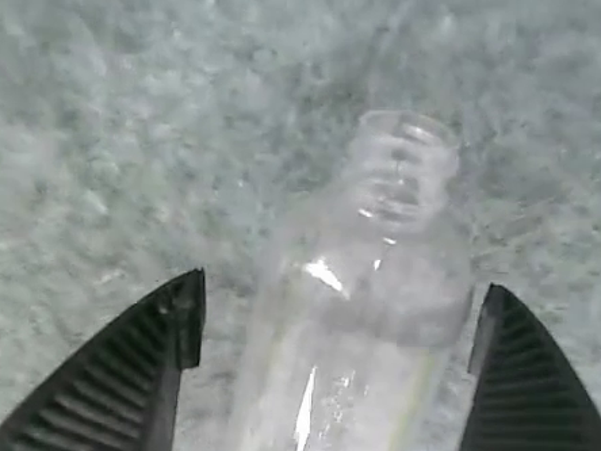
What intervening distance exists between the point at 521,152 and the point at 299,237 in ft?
0.172

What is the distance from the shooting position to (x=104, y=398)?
0.094 m

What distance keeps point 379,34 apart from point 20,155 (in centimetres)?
8.4

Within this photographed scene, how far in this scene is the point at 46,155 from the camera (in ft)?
0.449

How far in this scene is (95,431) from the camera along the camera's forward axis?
0.087 m

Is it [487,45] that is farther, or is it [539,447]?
[487,45]

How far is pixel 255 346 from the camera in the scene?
160 millimetres

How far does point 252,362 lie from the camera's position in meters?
0.162

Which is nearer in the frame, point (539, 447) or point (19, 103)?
point (539, 447)

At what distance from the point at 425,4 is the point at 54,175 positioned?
0.294ft

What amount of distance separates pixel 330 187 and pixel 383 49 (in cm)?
3.2

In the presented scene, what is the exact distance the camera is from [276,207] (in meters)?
0.141

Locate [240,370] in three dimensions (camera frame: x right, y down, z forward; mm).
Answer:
(-16, 39, 164)

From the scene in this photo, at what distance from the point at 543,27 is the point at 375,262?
58 millimetres

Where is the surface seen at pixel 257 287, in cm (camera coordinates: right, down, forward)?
(-1.1, 1.5, 15.1)

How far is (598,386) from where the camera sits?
0.161m

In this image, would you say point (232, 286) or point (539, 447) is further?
point (232, 286)

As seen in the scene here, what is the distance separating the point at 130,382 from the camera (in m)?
0.098

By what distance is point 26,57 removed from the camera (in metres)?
0.126

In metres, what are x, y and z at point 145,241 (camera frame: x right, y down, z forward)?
(-0.038, 0.004, 0.147)

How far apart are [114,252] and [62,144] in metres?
0.029
